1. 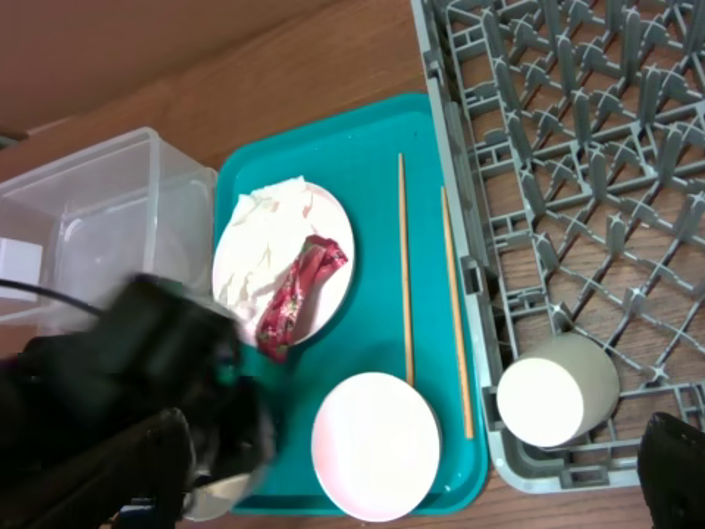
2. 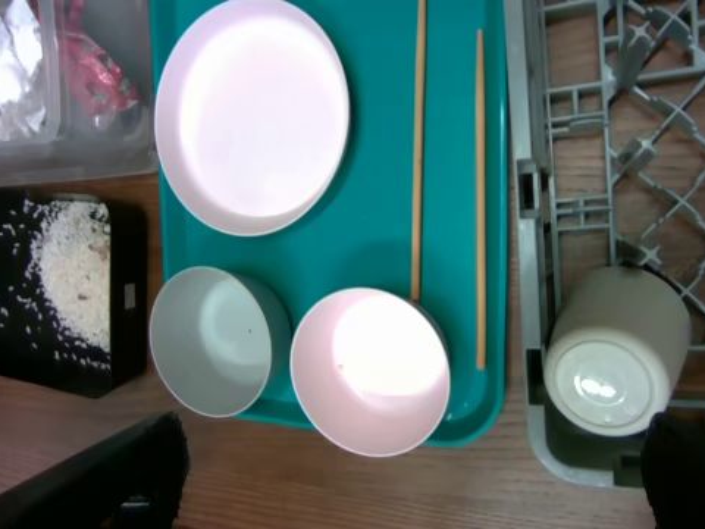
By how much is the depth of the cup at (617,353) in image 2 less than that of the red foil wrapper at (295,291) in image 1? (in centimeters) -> 25.8
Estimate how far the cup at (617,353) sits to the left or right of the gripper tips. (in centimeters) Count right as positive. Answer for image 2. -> 9.2
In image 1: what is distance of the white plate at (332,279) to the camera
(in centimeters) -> 50.0
